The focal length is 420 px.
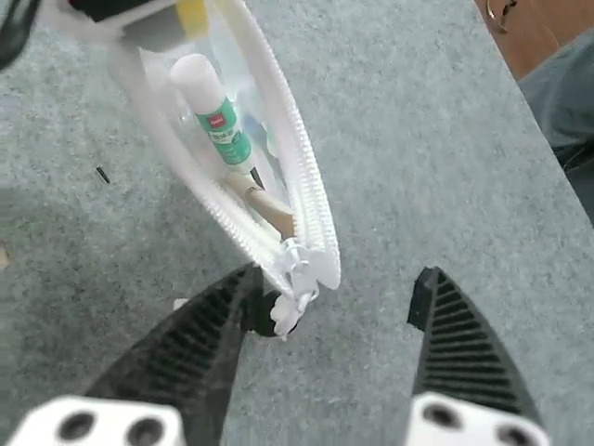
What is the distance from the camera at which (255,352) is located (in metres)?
0.306

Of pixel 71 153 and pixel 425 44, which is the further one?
pixel 425 44

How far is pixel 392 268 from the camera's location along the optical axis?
0.363m

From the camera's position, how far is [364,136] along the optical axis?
385 mm

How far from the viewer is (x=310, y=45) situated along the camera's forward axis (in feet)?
1.272

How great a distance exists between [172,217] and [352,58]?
0.229 metres

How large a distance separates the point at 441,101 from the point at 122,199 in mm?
316

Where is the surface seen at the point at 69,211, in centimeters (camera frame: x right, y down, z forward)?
(-15.1, -0.4, 28.7)

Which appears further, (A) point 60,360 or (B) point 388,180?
(B) point 388,180

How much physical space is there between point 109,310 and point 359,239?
0.653 ft

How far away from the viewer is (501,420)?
0.075m

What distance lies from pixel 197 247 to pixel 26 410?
142 millimetres

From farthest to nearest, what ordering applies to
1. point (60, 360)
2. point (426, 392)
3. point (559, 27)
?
point (559, 27) → point (60, 360) → point (426, 392)

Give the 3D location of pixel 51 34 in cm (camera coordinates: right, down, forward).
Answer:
(-17.6, -13.3, 31.0)

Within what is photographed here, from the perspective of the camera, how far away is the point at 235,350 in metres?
0.108

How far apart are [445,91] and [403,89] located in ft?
0.168

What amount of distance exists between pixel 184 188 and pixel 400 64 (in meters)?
0.251

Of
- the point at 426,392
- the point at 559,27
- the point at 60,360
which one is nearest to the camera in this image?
the point at 426,392

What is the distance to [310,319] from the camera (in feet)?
1.069

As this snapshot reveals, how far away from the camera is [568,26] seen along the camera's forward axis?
4.147ft

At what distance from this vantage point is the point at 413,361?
1.145 ft

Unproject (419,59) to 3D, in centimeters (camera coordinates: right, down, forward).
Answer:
(12.9, -15.9, 42.9)

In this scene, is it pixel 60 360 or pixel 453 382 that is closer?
pixel 453 382
